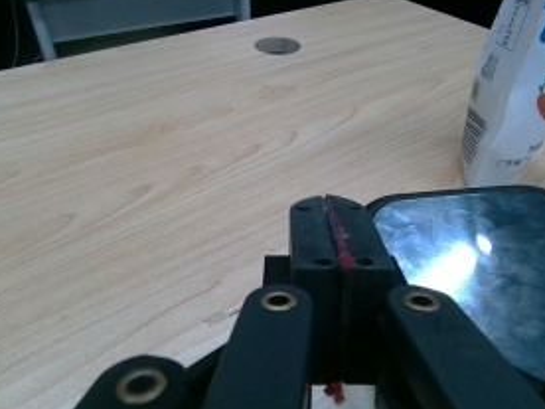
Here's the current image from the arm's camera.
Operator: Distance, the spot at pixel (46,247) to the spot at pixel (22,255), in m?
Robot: 0.012 m
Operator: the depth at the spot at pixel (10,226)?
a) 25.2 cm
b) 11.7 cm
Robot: a)
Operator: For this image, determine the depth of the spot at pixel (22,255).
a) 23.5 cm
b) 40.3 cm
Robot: a)
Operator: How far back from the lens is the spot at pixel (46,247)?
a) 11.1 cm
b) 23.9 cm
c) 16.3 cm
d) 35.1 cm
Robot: b)
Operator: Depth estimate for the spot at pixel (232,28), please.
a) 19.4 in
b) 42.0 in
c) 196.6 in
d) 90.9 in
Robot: a)
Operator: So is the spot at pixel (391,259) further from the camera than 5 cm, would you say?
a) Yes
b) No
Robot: a)
